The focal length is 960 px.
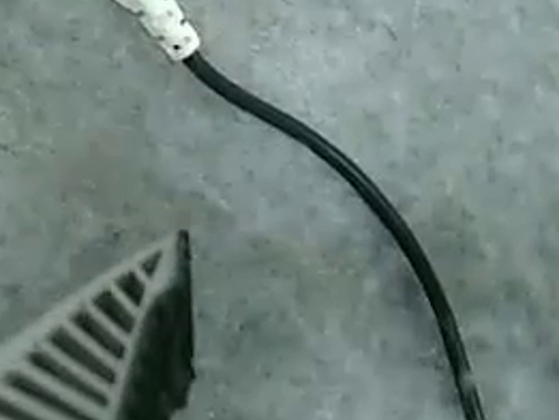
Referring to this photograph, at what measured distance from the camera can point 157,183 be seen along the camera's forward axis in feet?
0.73

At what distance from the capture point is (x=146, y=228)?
22.0 centimetres

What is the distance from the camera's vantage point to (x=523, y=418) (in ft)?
0.85

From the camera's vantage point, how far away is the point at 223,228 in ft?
0.75

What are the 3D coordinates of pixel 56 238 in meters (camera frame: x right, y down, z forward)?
(-0.048, 0.006, 0.209)

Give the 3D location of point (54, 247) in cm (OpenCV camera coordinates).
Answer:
(-4.8, 0.8, 20.8)

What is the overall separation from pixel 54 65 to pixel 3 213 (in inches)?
1.44

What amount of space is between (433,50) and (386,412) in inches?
4.11

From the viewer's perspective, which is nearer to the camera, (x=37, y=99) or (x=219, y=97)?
(x=37, y=99)

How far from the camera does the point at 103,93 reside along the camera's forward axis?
222 millimetres

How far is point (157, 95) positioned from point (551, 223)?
0.13 meters

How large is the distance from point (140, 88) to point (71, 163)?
0.03 m

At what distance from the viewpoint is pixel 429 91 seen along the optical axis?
0.27 m

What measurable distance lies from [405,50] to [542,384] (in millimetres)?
99

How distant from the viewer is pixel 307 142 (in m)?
0.25

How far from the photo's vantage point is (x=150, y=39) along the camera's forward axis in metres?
0.23

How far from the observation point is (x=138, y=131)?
0.735ft

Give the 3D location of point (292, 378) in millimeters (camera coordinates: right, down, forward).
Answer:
(3, 38, 229)
